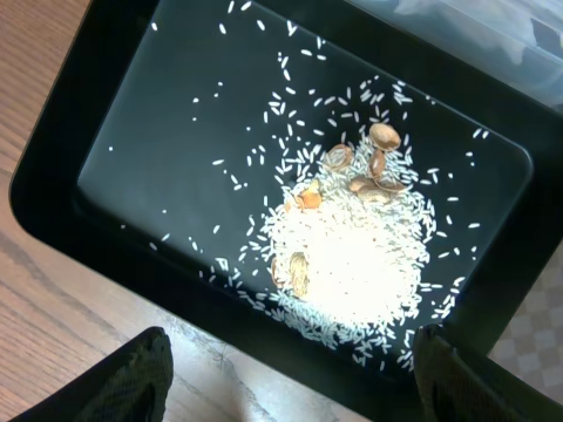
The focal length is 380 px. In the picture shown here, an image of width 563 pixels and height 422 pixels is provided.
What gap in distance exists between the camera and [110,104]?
24.2cm

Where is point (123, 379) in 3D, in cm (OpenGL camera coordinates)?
(-2.9, -3.1, -7.0)

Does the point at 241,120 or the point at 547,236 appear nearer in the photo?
the point at 547,236

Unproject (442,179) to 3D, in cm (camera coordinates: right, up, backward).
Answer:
(9.8, 1.9, -22.9)

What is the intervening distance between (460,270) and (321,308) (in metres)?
0.089

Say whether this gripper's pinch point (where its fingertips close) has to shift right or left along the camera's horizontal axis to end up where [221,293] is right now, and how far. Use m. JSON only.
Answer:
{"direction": "left", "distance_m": 0.040}

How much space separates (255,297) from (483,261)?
144 mm

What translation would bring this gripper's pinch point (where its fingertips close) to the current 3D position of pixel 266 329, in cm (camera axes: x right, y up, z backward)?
(-1.0, -4.1, -14.3)

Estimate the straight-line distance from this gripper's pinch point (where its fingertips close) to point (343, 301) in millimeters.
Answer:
150

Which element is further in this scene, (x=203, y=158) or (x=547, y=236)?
(x=203, y=158)

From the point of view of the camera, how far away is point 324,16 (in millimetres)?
208

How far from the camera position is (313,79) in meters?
0.229

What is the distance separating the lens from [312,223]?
0.233 meters

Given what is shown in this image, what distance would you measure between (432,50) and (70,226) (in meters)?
0.231

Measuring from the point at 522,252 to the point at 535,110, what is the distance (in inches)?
3.00

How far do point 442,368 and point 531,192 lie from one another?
0.621 ft

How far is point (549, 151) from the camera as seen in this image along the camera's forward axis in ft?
0.685

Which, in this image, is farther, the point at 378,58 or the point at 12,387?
the point at 12,387

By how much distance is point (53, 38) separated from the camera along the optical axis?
244 millimetres

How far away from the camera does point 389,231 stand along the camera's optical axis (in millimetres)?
230

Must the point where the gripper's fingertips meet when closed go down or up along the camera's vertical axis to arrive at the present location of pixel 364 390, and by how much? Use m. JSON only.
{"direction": "down", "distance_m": 0.075}

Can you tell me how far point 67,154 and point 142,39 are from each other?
84 mm

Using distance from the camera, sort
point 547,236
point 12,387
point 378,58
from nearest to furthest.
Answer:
point 547,236 < point 378,58 < point 12,387

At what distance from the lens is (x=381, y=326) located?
0.241 m

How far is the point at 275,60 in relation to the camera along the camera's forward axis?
0.756ft

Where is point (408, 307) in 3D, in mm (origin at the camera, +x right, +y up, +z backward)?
(80, -61, -238)

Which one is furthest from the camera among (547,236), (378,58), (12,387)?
(12,387)
